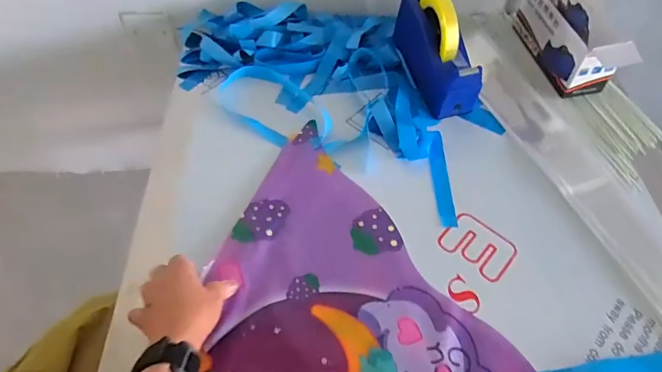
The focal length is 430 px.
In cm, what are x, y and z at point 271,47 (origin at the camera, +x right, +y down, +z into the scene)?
(-10.5, -24.5, 77.7)

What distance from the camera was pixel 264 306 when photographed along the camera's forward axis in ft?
1.716

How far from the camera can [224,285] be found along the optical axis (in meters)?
0.502

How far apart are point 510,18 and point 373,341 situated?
69.0 cm

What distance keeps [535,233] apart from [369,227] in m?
0.221

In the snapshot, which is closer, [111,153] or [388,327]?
[388,327]

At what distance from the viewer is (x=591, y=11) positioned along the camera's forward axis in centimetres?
59.6

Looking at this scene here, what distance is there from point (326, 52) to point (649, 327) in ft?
2.025

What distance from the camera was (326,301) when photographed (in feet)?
1.737

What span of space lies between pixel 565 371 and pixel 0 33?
1601 mm

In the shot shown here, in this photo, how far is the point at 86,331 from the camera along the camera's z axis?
0.567 m

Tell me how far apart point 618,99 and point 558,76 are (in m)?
0.107

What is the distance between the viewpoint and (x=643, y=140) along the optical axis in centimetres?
66.4

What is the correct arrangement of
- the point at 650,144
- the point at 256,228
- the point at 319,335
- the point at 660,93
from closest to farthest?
1. the point at 319,335
2. the point at 256,228
3. the point at 650,144
4. the point at 660,93

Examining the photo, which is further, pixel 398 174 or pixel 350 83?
pixel 350 83

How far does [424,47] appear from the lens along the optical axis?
2.266 feet

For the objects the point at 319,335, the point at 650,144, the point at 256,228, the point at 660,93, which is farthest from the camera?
the point at 660,93

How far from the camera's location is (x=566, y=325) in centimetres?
50.4

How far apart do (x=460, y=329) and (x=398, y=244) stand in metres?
0.129

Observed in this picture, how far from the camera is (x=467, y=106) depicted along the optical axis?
672 millimetres

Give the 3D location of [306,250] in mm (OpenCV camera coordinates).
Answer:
(-32, 84, 568)

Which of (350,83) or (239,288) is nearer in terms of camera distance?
(239,288)

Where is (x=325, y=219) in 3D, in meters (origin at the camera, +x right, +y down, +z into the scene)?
(-0.008, 0.046, 0.598)
